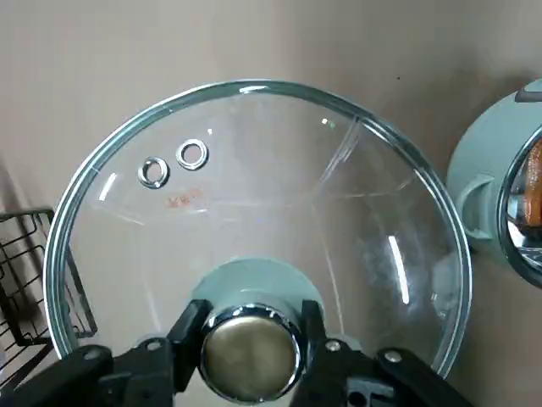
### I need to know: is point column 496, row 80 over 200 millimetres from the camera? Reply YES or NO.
YES.

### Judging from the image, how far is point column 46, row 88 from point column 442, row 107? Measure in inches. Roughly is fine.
22 inches.

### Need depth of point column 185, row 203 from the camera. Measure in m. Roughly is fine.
0.23 metres.

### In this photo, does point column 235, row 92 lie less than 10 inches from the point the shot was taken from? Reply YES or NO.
YES.

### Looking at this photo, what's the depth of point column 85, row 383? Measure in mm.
92 millimetres.

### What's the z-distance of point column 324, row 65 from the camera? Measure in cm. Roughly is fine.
44 centimetres.

